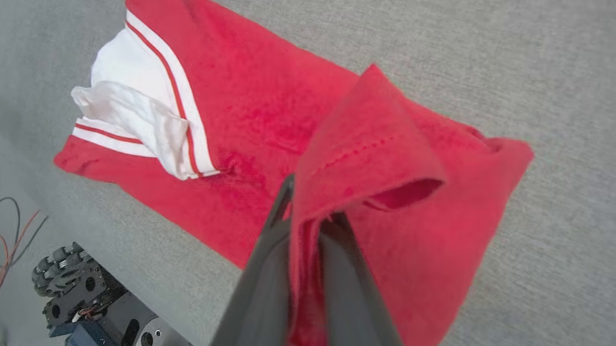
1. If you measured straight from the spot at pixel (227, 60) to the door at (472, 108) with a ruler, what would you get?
door not found
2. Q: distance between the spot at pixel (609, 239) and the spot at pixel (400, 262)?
about 100 millimetres
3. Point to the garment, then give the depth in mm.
(248, 91), 190 millimetres
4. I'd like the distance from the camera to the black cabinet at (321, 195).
no black cabinet in this image
